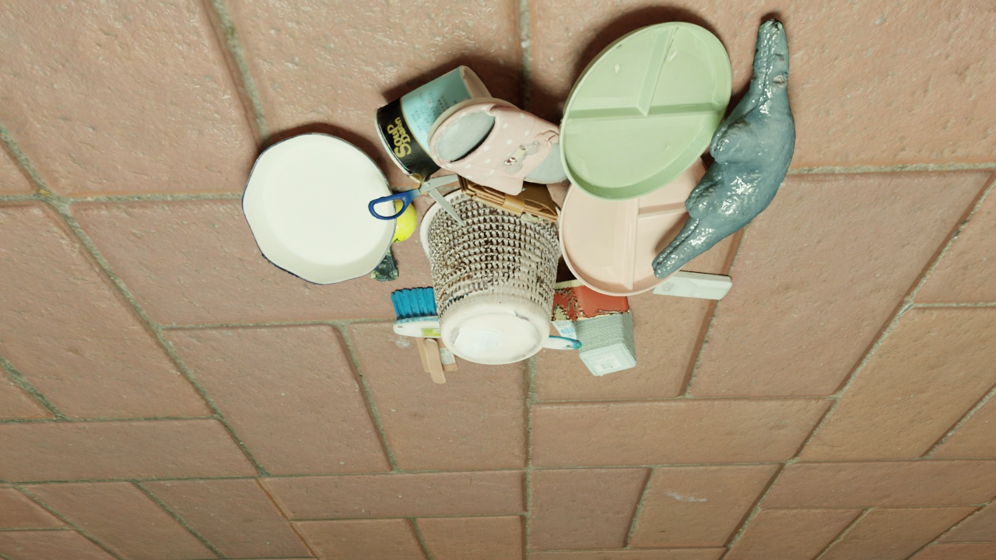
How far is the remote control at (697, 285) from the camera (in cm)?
117.7
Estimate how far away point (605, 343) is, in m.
1.166
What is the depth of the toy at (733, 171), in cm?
90.0
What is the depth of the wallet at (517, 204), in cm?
93.8
